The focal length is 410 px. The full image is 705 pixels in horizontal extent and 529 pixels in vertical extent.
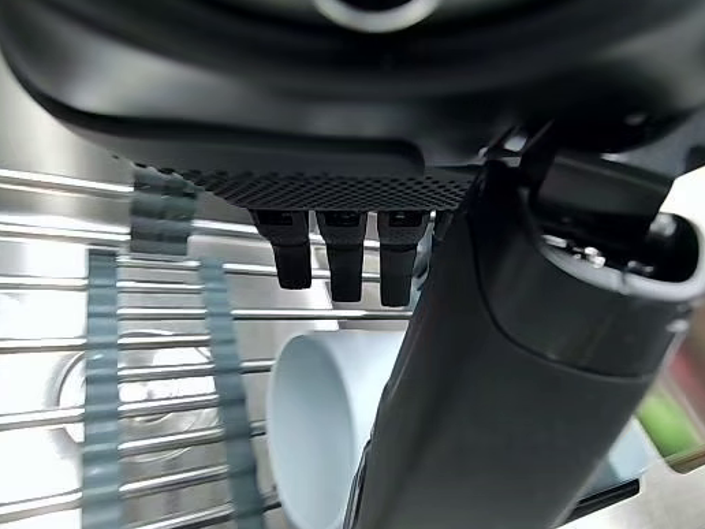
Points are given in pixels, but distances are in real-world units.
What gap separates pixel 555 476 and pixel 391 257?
10.8 cm

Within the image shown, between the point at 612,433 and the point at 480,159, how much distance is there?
0.141 ft

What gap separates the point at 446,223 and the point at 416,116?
0.258ft

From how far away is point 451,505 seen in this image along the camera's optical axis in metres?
0.071

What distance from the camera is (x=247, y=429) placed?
0.649 ft

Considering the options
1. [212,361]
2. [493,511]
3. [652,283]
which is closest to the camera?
[652,283]

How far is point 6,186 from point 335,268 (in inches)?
6.92

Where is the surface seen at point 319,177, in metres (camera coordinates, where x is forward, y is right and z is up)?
(0.076, -0.006, 0.016)

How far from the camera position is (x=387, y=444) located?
78 mm

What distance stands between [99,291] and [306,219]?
0.437 feet

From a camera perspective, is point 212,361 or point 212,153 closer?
point 212,153

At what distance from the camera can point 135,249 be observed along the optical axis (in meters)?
0.226

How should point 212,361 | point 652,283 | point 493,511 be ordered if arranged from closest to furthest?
point 652,283, point 493,511, point 212,361

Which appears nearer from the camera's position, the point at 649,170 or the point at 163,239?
the point at 649,170

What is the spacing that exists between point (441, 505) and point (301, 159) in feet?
0.209

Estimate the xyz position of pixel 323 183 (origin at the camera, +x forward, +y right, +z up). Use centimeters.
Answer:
(8.2, -0.6, 1.6)

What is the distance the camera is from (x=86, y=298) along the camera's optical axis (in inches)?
8.41

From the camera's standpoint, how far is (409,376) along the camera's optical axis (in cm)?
7.0

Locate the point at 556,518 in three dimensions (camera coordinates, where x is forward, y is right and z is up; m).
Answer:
(0.067, 0.035, -0.044)

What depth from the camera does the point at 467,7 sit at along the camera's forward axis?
45 millimetres

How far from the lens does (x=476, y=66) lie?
0.048 m

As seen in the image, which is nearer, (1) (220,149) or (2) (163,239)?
(1) (220,149)

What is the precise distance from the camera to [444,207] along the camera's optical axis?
9.4cm
